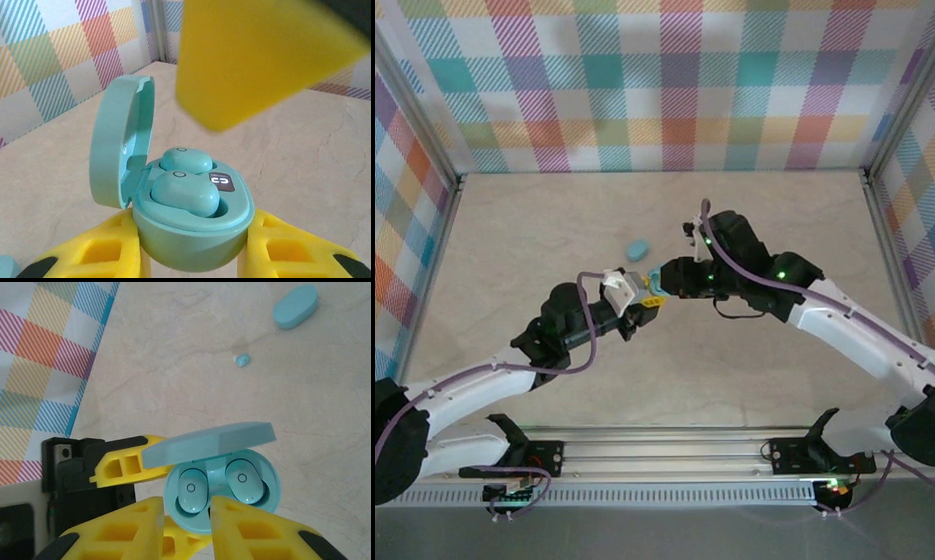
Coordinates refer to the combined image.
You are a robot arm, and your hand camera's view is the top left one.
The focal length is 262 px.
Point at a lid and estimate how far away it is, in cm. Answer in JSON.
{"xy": [118, 143], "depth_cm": 6.5}
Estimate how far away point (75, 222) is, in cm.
34.9
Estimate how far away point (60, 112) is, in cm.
61.5
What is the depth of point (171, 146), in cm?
46.6
